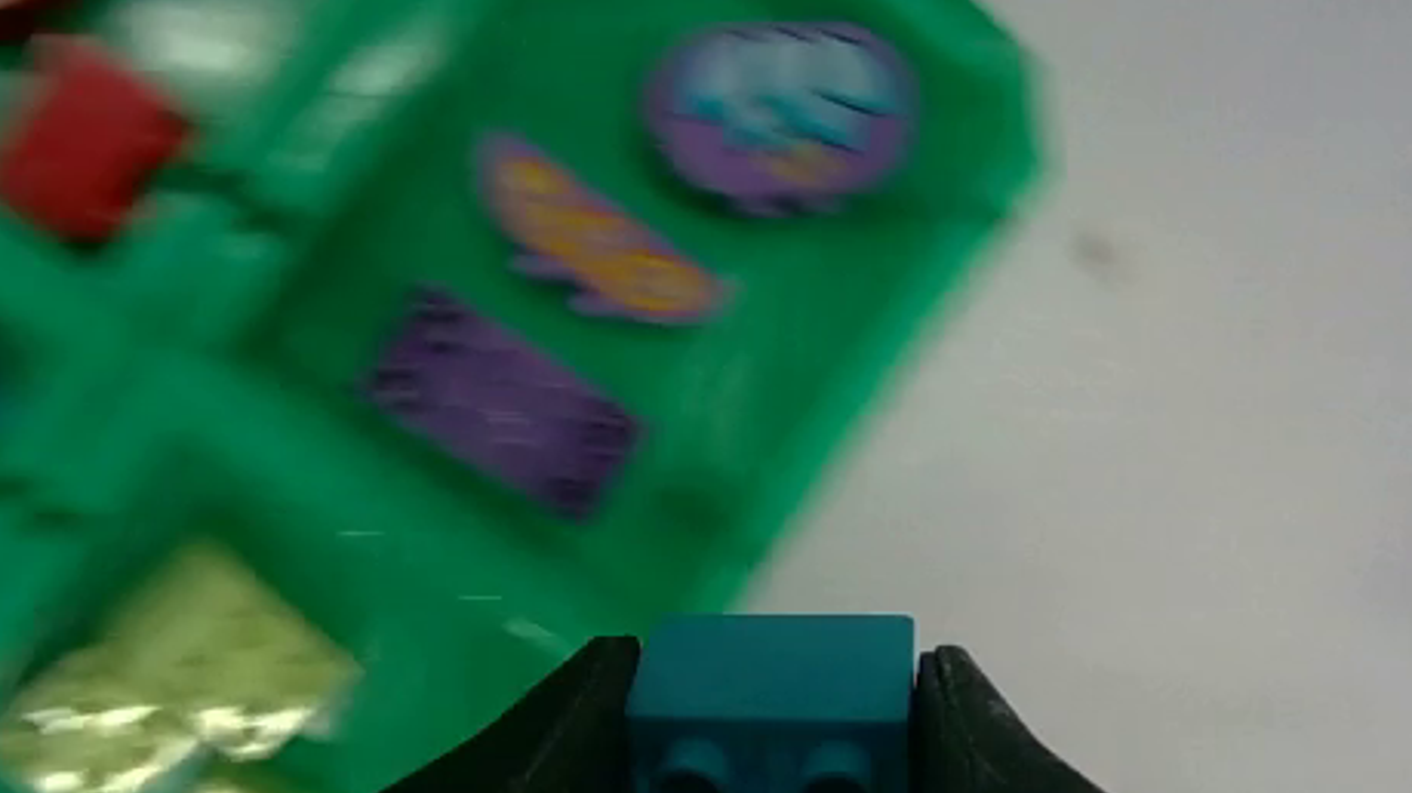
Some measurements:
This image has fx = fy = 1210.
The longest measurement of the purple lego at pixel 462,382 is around 6.1 cm.
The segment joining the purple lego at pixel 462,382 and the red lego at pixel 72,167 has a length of 9.1 cm.
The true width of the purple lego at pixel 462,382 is 3.1 cm.
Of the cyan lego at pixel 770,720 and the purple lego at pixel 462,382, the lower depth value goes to the cyan lego.
